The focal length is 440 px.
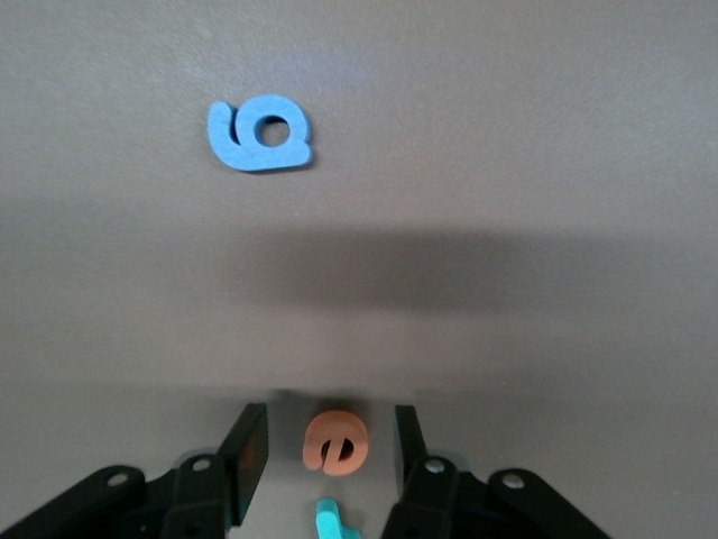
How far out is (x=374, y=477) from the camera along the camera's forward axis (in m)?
0.184

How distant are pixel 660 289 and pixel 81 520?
0.201 meters

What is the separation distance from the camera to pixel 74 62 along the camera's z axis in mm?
145

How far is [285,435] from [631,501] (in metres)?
0.156

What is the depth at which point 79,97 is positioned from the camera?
0.147 metres

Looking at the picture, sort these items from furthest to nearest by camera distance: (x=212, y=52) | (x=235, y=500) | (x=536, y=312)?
(x=536, y=312) > (x=212, y=52) > (x=235, y=500)

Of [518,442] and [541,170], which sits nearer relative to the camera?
[541,170]

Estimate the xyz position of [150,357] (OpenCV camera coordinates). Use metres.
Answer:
(-0.082, 0.034, 0.168)

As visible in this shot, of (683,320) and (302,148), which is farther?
(683,320)

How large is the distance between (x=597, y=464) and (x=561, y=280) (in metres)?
0.086

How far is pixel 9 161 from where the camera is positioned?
15.1 centimetres

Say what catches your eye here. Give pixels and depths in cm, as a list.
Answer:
- teal letter (333, 522): 17.9 cm

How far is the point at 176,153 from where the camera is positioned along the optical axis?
0.153 metres

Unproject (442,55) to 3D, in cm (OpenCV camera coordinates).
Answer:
(2.8, -7.5, 15.0)

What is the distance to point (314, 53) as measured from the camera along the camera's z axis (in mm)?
148

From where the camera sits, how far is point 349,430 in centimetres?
17.1

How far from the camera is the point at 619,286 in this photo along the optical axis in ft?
0.559

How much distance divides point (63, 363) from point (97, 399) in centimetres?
1.9
